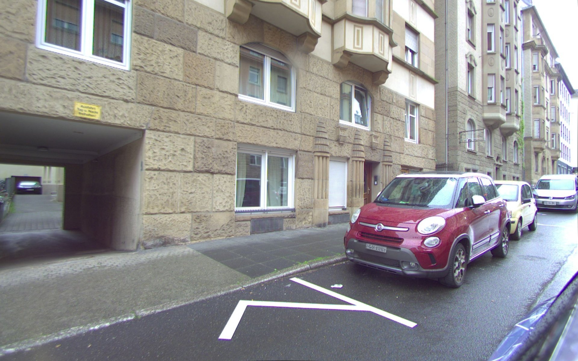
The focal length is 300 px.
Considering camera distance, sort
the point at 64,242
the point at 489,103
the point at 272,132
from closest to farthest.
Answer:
the point at 272,132
the point at 64,242
the point at 489,103

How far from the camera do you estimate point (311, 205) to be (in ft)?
28.9

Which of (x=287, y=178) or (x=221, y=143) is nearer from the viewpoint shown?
(x=221, y=143)

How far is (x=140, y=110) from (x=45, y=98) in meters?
1.43

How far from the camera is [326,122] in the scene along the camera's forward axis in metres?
9.30

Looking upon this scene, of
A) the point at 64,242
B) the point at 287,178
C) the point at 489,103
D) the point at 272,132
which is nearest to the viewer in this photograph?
the point at 272,132

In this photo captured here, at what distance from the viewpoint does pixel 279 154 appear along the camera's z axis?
8365 mm

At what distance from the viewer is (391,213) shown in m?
4.51

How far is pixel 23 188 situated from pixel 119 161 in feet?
94.2

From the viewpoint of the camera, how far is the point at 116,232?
7.45 meters

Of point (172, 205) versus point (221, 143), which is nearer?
point (172, 205)

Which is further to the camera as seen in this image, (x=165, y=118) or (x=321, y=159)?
(x=321, y=159)

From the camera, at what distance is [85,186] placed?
39.0ft

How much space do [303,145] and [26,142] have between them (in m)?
7.74

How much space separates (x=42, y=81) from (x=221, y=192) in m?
3.70

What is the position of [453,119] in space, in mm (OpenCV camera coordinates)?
(9470, -3103, 16797)

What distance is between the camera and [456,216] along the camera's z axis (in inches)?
169

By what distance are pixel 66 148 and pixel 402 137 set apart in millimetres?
12061

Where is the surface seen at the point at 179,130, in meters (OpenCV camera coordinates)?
(-2.22, -0.95, 6.28)

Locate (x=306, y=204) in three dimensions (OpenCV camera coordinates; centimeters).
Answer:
(62, 77, 867)

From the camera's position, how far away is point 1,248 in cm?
793

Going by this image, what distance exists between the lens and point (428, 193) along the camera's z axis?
6998 millimetres

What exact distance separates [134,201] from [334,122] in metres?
6.16
